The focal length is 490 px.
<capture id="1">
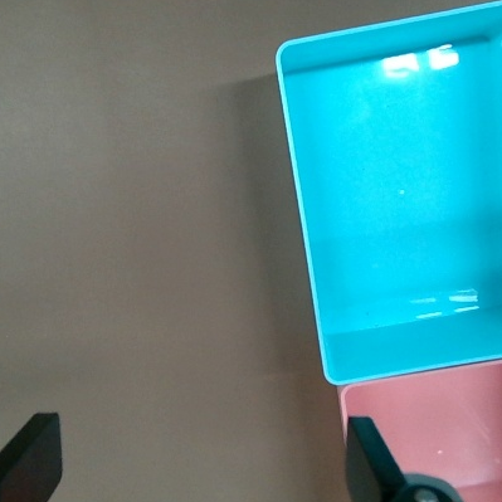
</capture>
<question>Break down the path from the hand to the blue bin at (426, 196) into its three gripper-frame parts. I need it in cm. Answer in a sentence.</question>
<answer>The TCP reaches the blue bin at (426, 196) after a tool-frame translation of 22.0cm right, 7.4cm up and 38.2cm forward.</answer>
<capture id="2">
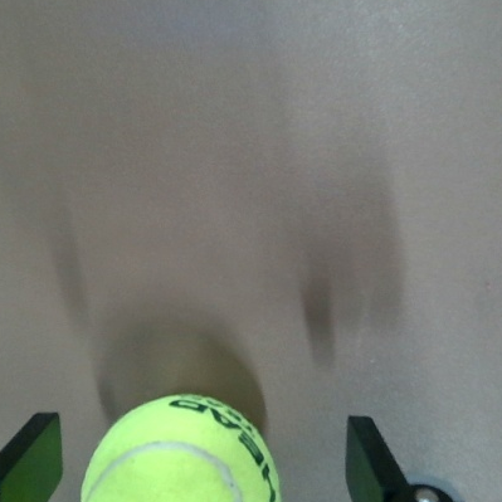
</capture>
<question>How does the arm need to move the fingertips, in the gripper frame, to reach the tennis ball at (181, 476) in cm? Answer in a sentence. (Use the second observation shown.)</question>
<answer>To bring the fingertips to the tennis ball at (181, 476), the gripper must move 0.6cm left, 0.1cm down and 2.8cm back.</answer>
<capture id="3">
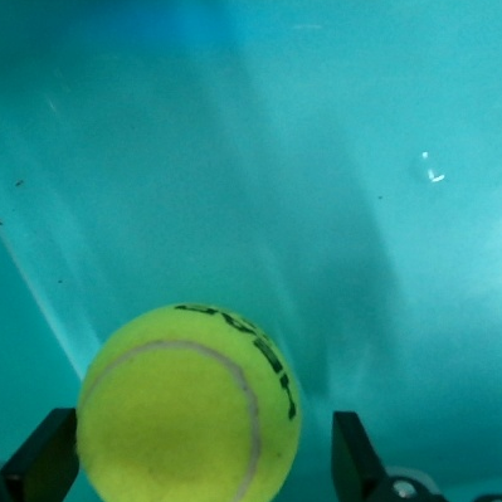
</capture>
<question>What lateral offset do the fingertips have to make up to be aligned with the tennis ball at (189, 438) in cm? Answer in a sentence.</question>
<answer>Laterally, the tennis ball at (189, 438) lies away from the gripper tips by 0.3cm left.</answer>
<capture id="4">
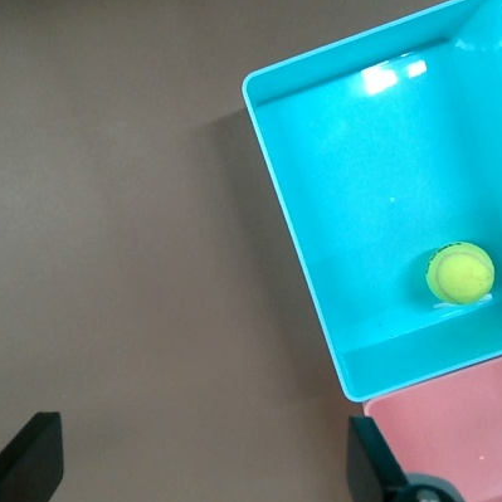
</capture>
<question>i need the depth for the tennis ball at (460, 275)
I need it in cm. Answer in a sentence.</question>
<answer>From the viewpoint of this photo, the tennis ball at (460, 275) is 49.0cm away.</answer>
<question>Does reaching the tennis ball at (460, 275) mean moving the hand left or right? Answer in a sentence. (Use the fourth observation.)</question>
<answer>To center on the tennis ball at (460, 275), the arm must translate right.</answer>
